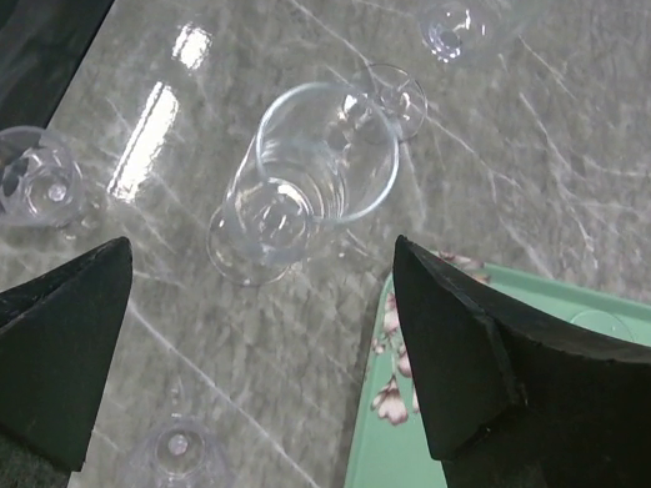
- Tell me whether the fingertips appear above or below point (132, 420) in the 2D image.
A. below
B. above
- B
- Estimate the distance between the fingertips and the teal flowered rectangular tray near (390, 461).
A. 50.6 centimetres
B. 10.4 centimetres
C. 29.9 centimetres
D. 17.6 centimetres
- C
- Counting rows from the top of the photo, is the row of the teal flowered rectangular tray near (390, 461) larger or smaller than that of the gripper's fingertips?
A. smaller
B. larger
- B
